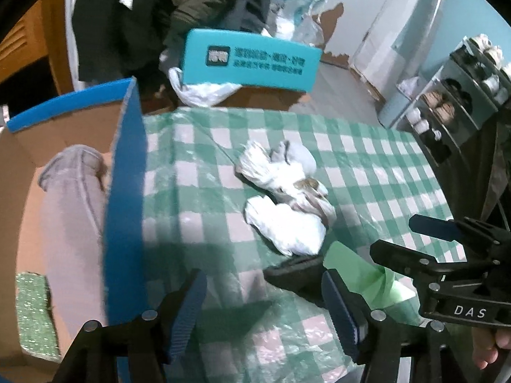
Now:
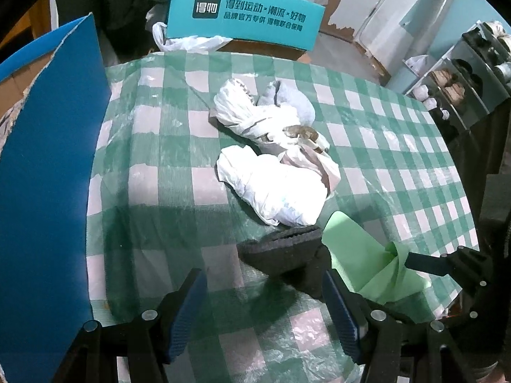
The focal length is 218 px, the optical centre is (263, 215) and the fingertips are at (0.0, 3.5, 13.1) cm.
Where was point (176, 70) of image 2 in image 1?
[203, 127]
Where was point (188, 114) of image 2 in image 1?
[218, 168]
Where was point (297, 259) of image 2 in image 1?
[306, 279]
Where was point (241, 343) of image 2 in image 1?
[267, 340]
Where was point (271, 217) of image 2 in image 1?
[287, 249]
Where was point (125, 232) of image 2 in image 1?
[181, 263]
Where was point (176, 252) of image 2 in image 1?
[220, 276]
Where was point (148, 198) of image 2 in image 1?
[196, 237]
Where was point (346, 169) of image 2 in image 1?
[342, 207]
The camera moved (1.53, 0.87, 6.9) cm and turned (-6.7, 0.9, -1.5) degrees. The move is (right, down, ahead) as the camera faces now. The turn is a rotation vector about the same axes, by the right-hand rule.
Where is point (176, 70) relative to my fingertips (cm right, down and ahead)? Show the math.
Same point in image 1: (203, 127)
Lens distortion: too large to triangulate
Estimated depth ≈ 19.9 cm
Right of the camera ≈ -10.2 cm
Down from the camera ≈ -17.0 cm
From the fingertips = (right, down, depth) - fingertips = (-10.2, -17.0, 19.9) - (0.0, 3.5, 13.1) = (-10.2, -20.5, 6.8) cm
Between the fingers? no
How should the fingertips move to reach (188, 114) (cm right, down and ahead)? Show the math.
Same point in image 1: (218, 168)
Lens distortion: too large to triangulate
Estimated depth ≈ 19.3 cm
Right of the camera ≈ -7.5 cm
Down from the camera ≈ -10.2 cm
From the fingertips = (right, down, depth) - fingertips = (-7.5, -10.2, 19.3) - (0.0, 3.5, 13.1) = (-7.5, -13.7, 6.2) cm
Between the fingers? no
